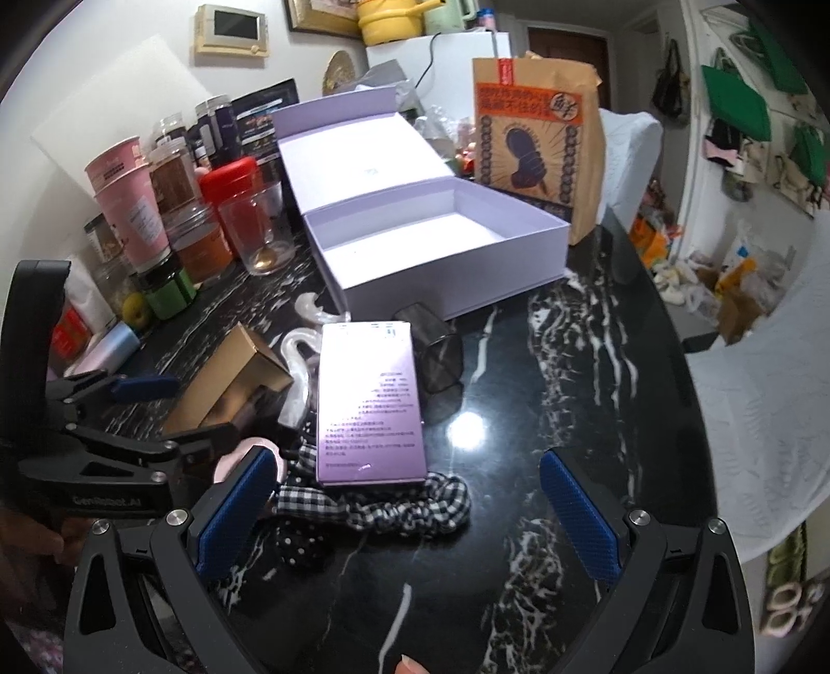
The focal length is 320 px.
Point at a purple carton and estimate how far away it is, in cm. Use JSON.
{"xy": [370, 440], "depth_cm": 14.2}
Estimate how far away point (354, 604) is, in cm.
12.1
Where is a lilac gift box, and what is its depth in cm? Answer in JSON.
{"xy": [399, 233], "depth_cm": 40.3}
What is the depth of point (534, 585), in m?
0.117
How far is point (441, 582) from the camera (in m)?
0.127
